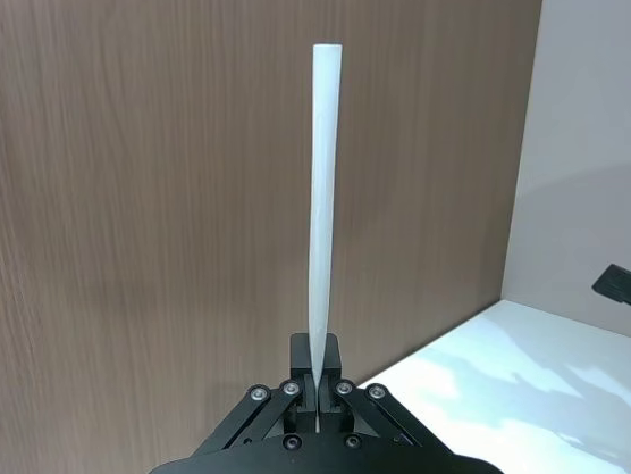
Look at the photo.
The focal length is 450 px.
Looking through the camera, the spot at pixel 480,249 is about 733mm away.
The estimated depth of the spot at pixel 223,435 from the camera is 141mm.
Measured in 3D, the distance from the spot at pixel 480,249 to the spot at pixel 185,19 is 581mm.
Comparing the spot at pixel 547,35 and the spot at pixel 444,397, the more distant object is the spot at pixel 547,35.
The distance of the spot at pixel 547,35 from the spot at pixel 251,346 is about 636mm.
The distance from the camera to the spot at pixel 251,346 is 416mm.
